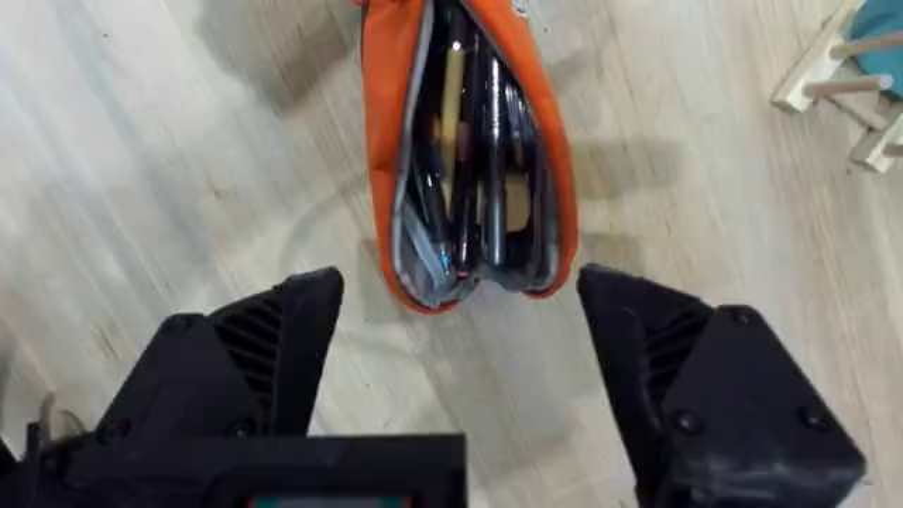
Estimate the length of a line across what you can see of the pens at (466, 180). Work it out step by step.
Physical size ≈ 13.7 cm
Edges: (463, 275), (472, 30)
Apparent size = √((472 - 463)² + (275 - 30)²) = 245 px
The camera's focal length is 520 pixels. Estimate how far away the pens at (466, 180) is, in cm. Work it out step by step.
Distance = focal length × physical size / apparent size = 520 × 13.7 / 245 = 29.1 cm
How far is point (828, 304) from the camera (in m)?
0.36
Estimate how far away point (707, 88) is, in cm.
32.5
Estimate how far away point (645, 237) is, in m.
0.35
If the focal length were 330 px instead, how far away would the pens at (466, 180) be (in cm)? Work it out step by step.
Distance = focal length × physical size / apparent size = 330 × 13.7 / 245 = 18.5 cm
